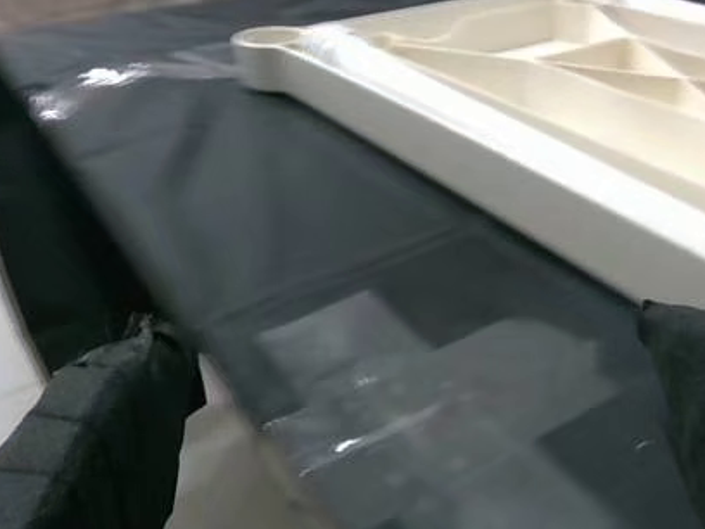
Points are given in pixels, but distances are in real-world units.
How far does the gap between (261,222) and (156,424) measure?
30.0 centimetres

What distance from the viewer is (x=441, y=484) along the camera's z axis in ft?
0.77

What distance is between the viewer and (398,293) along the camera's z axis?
328mm

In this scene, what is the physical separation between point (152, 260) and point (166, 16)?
480 millimetres

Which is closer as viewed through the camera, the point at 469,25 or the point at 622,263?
the point at 622,263

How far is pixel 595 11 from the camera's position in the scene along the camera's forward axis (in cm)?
61.8

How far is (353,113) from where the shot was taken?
1.561 ft

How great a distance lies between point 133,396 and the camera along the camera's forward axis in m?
0.09

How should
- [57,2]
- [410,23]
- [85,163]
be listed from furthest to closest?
[57,2] → [410,23] → [85,163]

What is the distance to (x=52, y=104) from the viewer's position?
1.784 feet

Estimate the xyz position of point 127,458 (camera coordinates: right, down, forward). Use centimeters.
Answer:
(-2.6, 2.2, 8.2)

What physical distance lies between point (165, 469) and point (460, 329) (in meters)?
0.22

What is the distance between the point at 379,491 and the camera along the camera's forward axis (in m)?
0.23

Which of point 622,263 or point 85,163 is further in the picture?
point 85,163

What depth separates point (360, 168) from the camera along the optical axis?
1.439 feet

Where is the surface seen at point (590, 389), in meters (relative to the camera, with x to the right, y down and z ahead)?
(0.092, 0.048, 0.267)

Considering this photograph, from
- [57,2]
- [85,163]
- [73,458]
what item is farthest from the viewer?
[57,2]

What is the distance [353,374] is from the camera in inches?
11.11

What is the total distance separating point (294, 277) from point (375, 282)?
0.04 m

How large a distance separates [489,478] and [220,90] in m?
0.41

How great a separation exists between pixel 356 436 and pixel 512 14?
471mm

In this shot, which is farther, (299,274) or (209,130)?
(209,130)

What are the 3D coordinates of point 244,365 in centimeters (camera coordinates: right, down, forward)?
(-4.4, 4.2, 29.2)
